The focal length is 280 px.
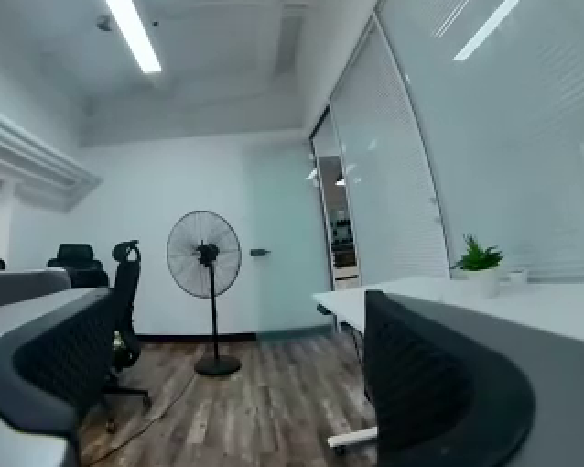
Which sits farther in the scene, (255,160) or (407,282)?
(255,160)

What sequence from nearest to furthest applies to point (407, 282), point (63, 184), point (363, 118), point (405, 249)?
point (407, 282), point (405, 249), point (363, 118), point (63, 184)

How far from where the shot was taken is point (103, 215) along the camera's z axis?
2788mm

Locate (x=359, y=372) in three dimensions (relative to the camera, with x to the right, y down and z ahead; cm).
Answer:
(53.3, 107.2, 216.5)

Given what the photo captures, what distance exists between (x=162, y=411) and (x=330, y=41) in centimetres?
303.9

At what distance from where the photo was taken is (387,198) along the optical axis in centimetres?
177.1

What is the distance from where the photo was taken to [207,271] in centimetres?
246.2

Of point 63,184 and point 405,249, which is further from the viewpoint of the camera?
point 63,184

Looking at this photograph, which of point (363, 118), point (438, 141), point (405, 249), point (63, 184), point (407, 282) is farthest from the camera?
point (63, 184)

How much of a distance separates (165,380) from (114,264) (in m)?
1.474

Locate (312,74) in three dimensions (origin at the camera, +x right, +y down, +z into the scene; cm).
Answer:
(26.9, -164.9, 263.5)

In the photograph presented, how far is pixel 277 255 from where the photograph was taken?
3070 mm

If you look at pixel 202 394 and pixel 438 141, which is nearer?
pixel 438 141

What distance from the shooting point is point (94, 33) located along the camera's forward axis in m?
1.836

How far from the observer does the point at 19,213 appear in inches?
75.47

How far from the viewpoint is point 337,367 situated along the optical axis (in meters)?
2.311

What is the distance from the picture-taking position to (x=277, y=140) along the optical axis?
316.4 cm

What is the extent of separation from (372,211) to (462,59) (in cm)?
117.9

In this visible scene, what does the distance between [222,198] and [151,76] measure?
1672 mm

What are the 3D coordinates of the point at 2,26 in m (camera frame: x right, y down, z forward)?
(-2.585, -1.730, 1.182)

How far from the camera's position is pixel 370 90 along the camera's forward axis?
169.8 centimetres

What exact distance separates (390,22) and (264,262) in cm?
246.1

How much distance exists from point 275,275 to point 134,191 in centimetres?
186.8
